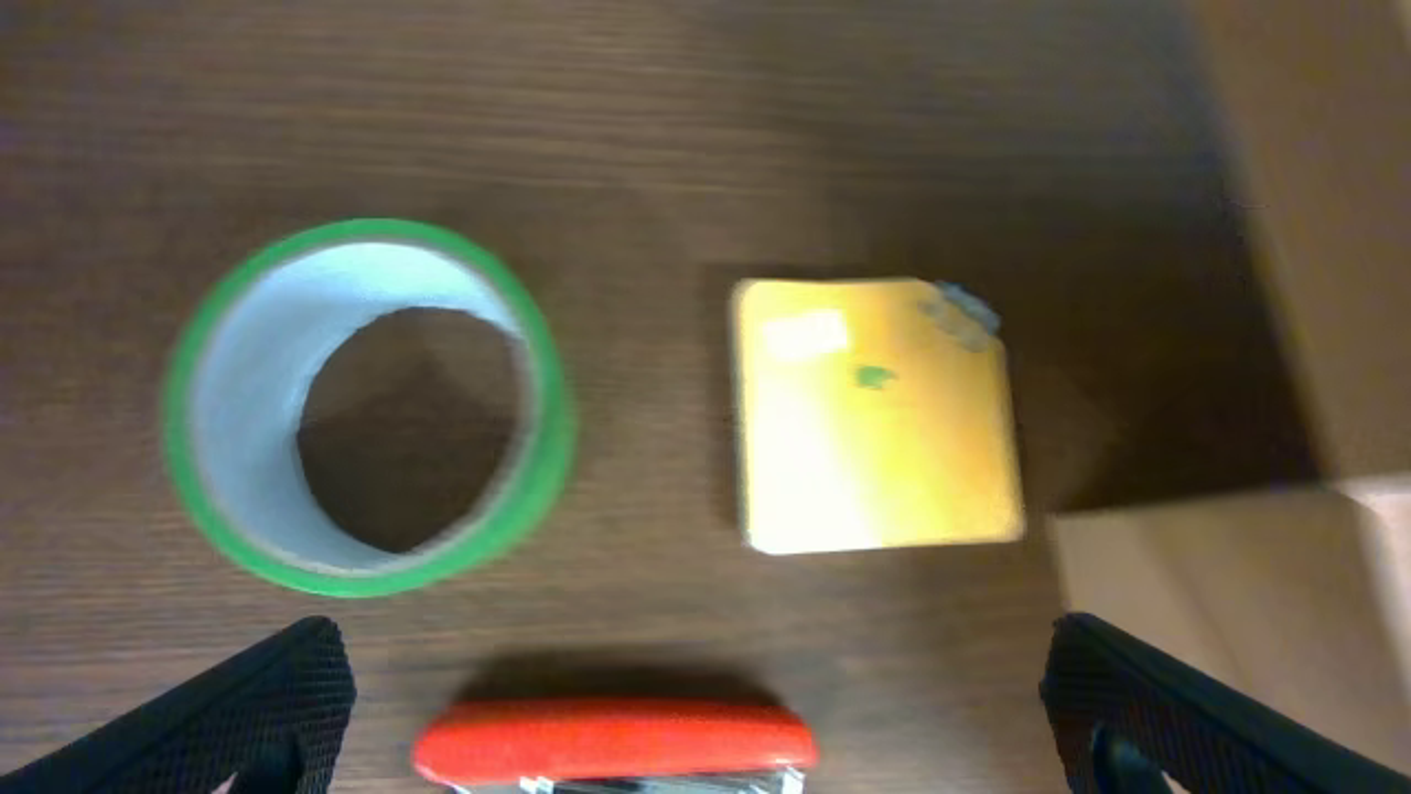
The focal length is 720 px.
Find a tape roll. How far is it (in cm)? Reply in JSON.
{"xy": [356, 272], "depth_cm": 18.7}
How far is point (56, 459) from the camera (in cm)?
20.6
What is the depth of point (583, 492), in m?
0.217
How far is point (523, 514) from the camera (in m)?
0.170
